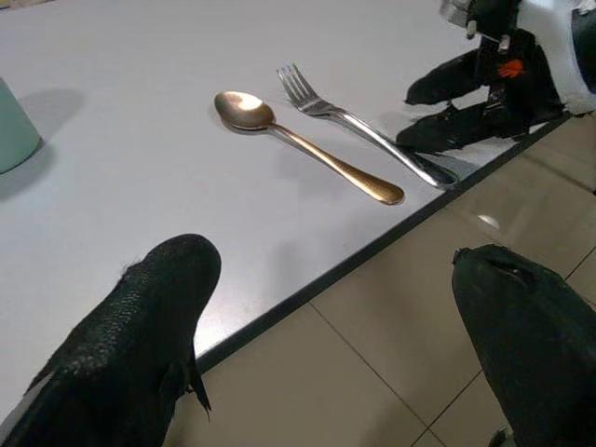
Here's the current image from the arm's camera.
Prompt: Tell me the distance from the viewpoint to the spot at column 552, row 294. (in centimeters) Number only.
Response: 6.9

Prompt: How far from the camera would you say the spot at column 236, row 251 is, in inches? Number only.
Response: 8.4

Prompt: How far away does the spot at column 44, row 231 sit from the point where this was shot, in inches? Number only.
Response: 9.0

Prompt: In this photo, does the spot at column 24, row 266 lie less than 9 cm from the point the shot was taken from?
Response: no

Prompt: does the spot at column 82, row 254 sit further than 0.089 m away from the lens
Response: yes

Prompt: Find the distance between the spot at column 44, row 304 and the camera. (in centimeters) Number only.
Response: 19.5

